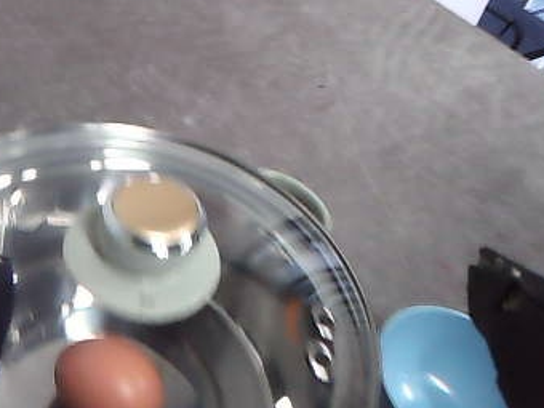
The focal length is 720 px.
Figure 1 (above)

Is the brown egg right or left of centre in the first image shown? Left.
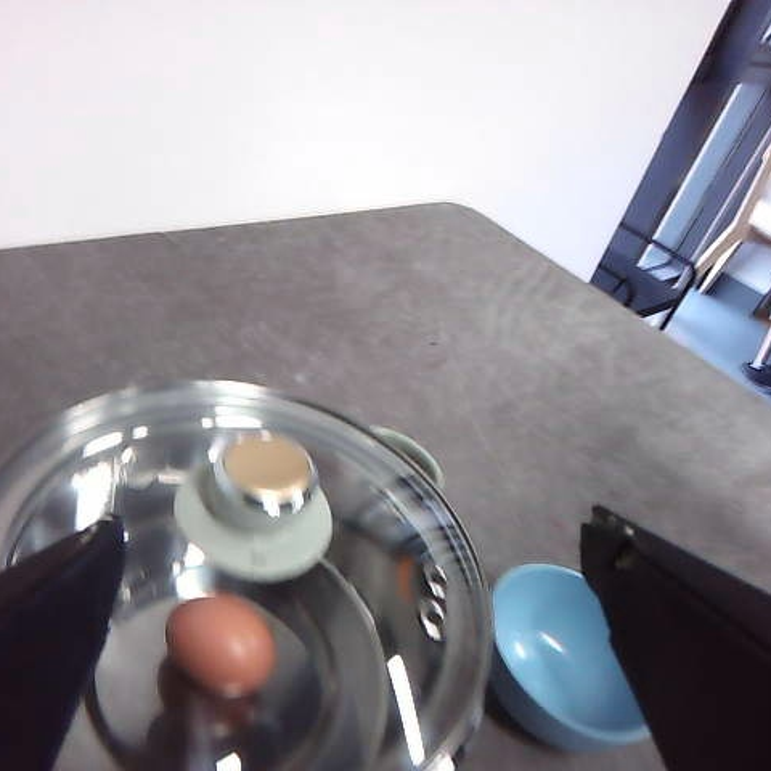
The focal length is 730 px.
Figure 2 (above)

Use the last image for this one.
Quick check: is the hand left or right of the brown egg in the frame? Right.
